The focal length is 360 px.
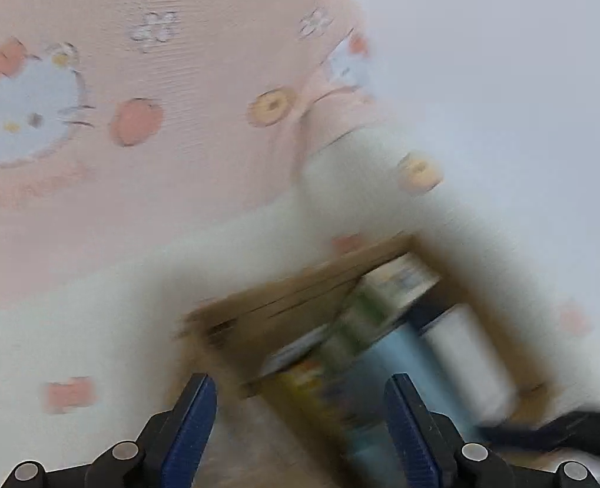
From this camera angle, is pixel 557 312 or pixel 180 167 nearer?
pixel 557 312

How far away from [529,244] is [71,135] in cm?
57.4

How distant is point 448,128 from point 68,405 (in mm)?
602

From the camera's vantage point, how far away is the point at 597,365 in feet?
0.946

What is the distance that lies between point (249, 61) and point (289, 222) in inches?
10.11

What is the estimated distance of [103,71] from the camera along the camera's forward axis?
0.353 meters

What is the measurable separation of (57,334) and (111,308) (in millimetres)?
73

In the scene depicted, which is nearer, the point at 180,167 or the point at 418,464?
the point at 418,464

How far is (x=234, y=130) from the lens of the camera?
0.522 metres

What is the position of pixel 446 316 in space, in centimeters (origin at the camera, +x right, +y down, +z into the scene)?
(15.2, 7.2, 34.8)

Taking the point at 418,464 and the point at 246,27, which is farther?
the point at 246,27

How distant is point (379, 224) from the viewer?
0.459 m

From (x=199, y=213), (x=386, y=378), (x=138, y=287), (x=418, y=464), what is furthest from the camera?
(x=199, y=213)

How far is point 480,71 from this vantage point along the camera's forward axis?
449mm

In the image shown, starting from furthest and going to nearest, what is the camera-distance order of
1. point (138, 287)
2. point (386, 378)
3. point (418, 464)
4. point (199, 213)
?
1. point (199, 213)
2. point (138, 287)
3. point (386, 378)
4. point (418, 464)

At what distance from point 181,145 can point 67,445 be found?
39.8 cm

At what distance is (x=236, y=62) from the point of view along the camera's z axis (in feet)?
1.538

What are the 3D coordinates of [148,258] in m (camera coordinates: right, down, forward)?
(-0.201, 0.015, 0.449)

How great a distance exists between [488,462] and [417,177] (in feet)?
1.320

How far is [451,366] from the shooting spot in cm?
31.1

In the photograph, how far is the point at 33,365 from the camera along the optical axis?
0.283 metres

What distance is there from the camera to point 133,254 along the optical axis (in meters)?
0.441

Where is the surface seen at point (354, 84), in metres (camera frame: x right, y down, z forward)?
(0.085, -0.255, 0.533)
